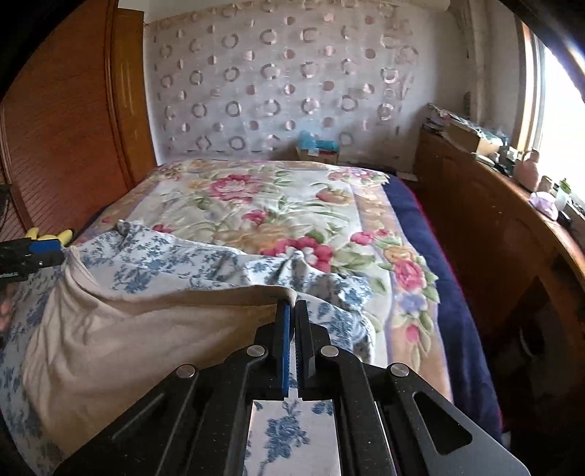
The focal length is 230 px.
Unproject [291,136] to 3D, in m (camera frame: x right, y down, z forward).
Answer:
(0.004, -0.938, 1.705)

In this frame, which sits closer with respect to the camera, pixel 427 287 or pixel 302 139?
pixel 427 287

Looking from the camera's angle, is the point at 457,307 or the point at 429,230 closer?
the point at 457,307

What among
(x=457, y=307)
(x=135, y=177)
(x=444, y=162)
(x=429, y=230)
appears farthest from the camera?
(x=444, y=162)

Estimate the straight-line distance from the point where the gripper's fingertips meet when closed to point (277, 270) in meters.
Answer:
0.384

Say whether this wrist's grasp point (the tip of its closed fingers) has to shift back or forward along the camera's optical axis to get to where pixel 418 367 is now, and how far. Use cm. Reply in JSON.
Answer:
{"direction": "forward", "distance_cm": 26.5}

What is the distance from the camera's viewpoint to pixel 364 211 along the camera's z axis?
844mm

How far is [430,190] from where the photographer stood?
1.448m

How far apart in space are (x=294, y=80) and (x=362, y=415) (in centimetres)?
190.4

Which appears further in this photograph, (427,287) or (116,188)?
(116,188)

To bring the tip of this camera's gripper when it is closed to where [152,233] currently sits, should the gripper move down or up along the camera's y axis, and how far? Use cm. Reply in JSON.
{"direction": "up", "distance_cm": 9.1}

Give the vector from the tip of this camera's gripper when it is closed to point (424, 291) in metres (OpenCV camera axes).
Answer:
(0.373, 0.078, 0.419)

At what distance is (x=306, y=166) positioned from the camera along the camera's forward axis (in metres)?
1.188

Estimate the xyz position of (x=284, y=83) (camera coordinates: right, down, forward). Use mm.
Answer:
(-53, -1292, 1408)

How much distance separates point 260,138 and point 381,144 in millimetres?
1024

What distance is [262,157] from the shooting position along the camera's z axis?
183.5cm

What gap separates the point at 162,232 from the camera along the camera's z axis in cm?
70.8

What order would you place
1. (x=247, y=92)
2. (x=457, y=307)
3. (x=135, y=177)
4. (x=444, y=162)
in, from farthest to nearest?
1. (x=247, y=92)
2. (x=444, y=162)
3. (x=135, y=177)
4. (x=457, y=307)

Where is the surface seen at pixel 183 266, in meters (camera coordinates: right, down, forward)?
(-0.274, 0.041, 0.530)

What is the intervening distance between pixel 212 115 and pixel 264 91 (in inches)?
19.10

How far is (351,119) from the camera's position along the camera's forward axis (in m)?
1.554

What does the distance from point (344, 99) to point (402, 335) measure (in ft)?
5.609

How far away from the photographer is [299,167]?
117.9cm

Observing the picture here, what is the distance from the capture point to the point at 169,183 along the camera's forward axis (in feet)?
3.381

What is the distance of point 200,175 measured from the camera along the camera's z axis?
1110mm

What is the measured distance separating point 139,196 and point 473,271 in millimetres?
1815

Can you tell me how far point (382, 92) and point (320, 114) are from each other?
0.551 metres
